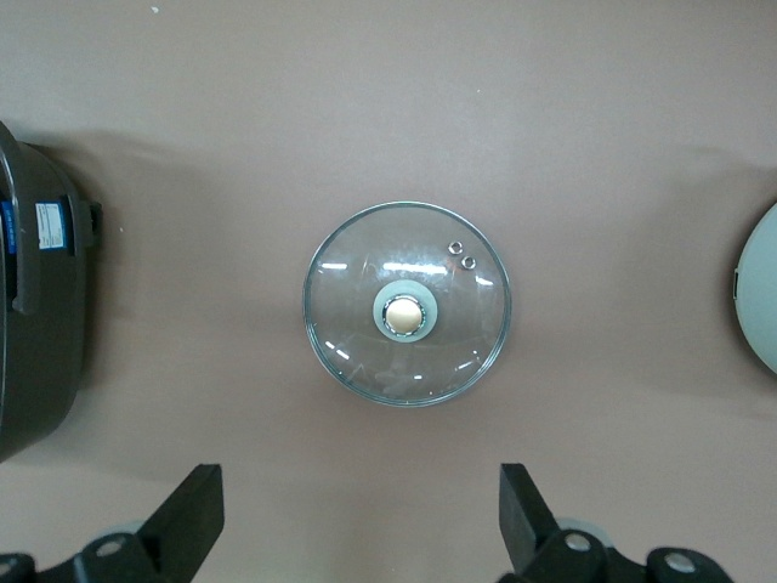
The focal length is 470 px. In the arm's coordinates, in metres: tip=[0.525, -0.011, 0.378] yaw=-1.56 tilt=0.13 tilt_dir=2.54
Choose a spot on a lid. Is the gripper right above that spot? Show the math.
Lid: pixel (408, 304)
Spot straight below the gripper: (407, 286)
Error right in the picture: about 0.002 m
Error up in the picture: about -0.019 m
Picture right, in the arm's axes = (cos(yaw), sin(yaw)) = (cos(-1.56), sin(-1.56)) = (0.011, -1.000)
Picture up, in the arm's axes = (-sin(yaw), cos(yaw)) = (1.000, 0.011)
Move = error right * picture right + error up * picture up = 0.002 * (0.011, -1.000) + (-0.019) * (1.000, 0.011) = (-0.019, -0.002) m
New position = tip + move = (0.525, -0.011) + (-0.019, -0.002) = (0.506, -0.013) m
Length of the move = sqrt((-0.019)^2 + (-0.002)^2) = 0.019 m
Lined up (within 0.02 m)? 0.019 < 0.02, so yes
